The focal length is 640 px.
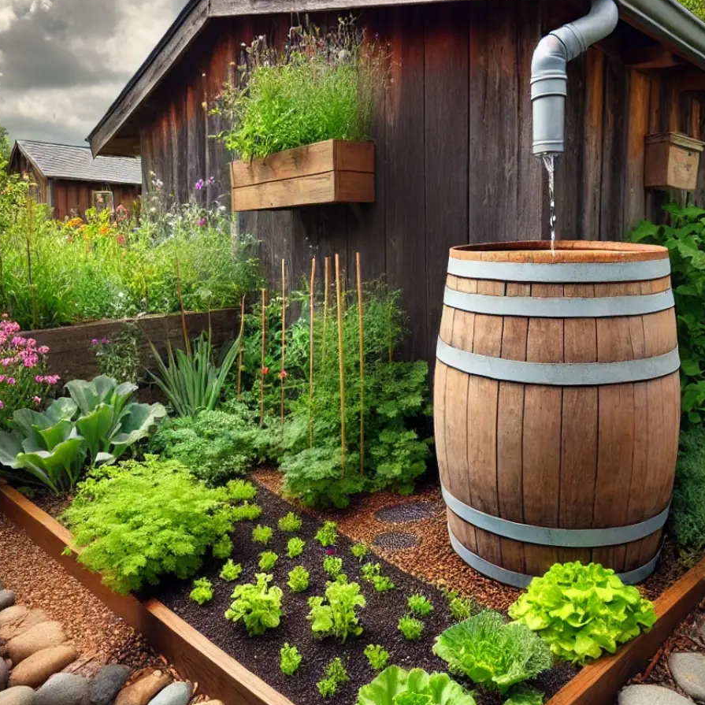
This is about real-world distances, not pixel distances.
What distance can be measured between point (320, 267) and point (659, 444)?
2.60m

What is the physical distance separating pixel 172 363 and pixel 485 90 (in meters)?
2.44

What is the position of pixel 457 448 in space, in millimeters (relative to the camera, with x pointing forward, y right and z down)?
(2378, 391, 359)

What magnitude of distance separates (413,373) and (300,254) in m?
1.46

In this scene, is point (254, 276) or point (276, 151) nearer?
point (276, 151)

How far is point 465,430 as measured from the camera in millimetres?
2317

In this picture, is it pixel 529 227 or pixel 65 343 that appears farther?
pixel 65 343

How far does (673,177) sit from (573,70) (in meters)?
1.10

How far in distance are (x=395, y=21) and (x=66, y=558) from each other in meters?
3.25

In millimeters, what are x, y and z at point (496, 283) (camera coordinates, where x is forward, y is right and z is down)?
(2191, 496, -239)

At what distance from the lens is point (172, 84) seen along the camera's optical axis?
219 inches

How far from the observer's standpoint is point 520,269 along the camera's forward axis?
2137 mm

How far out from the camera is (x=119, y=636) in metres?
2.43

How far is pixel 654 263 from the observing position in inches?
86.4

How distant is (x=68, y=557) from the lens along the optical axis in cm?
286

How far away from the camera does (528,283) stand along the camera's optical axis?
6.98ft

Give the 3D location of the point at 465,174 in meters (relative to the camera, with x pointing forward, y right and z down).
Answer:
(3.29, 0.58, -0.92)

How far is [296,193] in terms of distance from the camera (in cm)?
373

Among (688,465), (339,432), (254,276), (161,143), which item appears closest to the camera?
(688,465)

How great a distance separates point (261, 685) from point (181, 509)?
31.1 inches

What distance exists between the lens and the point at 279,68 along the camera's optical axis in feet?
13.1

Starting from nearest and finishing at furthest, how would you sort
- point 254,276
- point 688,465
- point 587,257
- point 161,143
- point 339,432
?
point 587,257
point 688,465
point 339,432
point 254,276
point 161,143

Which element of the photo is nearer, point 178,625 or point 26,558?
point 178,625
